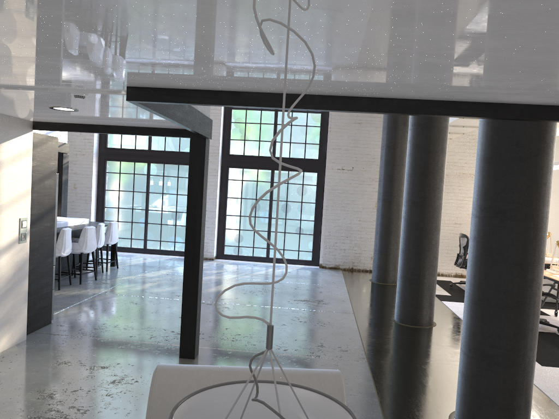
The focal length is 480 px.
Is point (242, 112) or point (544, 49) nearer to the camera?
point (544, 49)

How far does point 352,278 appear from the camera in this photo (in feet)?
32.9

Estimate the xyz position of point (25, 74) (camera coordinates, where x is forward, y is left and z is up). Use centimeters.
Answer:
(267, 140, 79)

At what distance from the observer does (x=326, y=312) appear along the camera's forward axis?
7050mm

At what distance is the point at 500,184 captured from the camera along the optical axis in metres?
3.45

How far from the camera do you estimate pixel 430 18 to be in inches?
58.3

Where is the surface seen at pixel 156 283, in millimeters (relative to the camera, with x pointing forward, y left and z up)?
(8307, 2113, -1150)

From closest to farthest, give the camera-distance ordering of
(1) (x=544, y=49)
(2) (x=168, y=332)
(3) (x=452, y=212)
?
(1) (x=544, y=49) → (2) (x=168, y=332) → (3) (x=452, y=212)

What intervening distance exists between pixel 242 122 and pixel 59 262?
5.57 meters

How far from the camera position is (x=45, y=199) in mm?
5431

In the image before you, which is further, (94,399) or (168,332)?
(168,332)

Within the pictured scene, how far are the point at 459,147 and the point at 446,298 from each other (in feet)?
12.7

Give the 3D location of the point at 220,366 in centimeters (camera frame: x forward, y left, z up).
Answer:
(257, 31, -79)

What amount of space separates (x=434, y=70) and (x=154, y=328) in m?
4.69

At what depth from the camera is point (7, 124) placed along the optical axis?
458 centimetres

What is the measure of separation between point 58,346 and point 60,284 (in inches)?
107

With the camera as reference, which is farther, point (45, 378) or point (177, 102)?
point (45, 378)

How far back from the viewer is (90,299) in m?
6.95

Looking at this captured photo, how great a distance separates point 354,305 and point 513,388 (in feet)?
13.7

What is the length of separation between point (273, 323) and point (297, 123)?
246 inches

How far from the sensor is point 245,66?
7.22 feet

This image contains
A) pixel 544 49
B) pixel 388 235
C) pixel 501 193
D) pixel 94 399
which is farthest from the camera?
pixel 388 235

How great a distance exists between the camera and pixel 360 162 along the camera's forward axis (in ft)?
36.0
